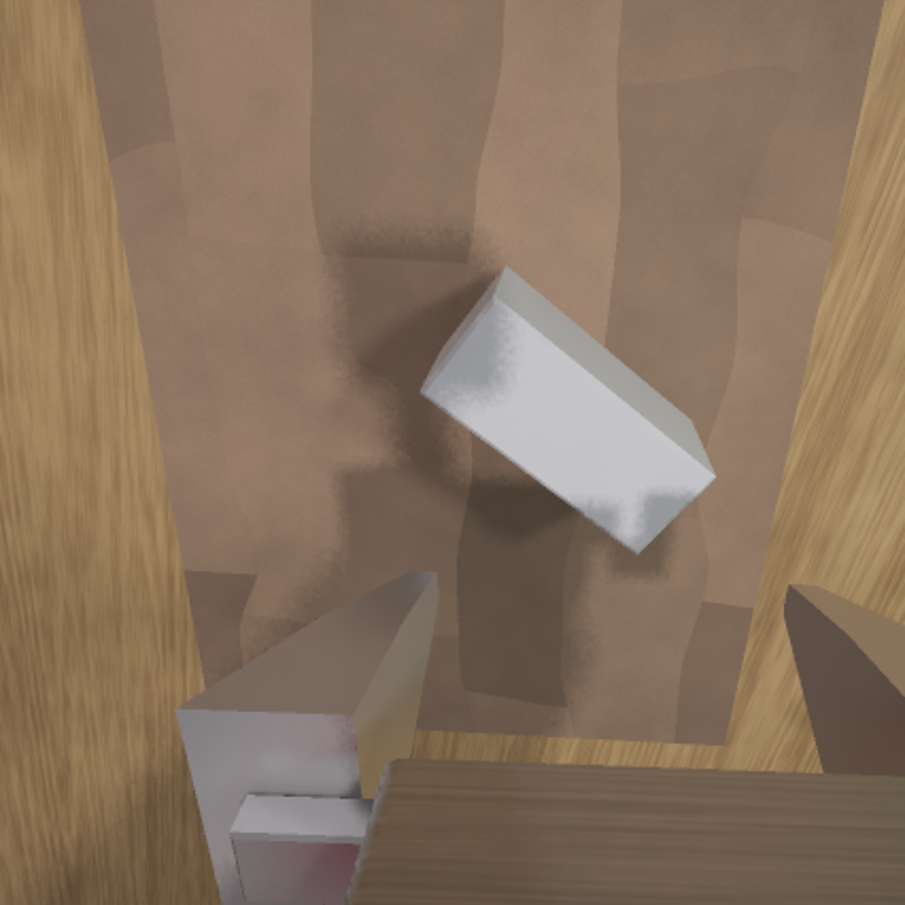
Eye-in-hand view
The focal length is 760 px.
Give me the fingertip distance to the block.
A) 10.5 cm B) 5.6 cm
A) 10.5 cm
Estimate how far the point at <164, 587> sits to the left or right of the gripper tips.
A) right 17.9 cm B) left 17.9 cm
B) left 17.9 cm
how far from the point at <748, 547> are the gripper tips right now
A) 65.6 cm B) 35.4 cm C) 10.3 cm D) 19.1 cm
D) 19.1 cm
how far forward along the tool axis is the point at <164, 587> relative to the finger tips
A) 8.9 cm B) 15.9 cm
B) 15.9 cm
